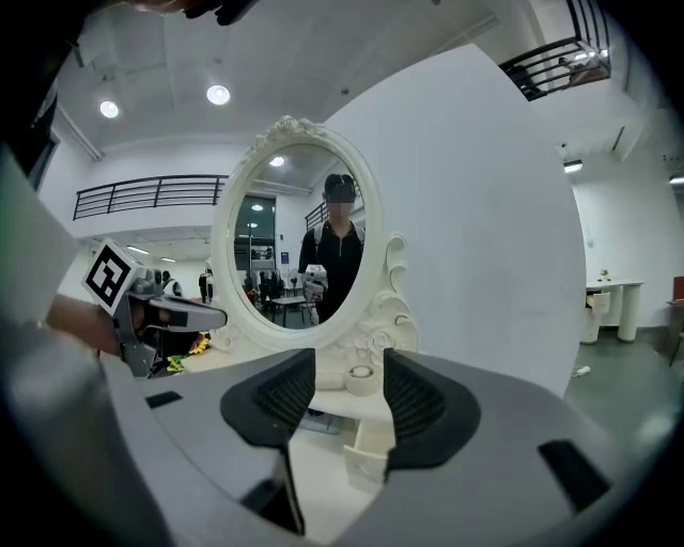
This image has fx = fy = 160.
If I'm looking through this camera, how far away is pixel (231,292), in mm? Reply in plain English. Approximately 432 millimetres.
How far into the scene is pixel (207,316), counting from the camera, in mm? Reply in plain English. 169 millimetres.
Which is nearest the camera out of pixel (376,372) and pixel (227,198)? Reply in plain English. Pixel (376,372) is closer to the camera.
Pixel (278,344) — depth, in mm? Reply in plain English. I'd say 388 millimetres.
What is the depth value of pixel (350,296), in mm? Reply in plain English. 359 millimetres, roughly.
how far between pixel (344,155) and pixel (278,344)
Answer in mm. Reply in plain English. They're about 517 millimetres apart.
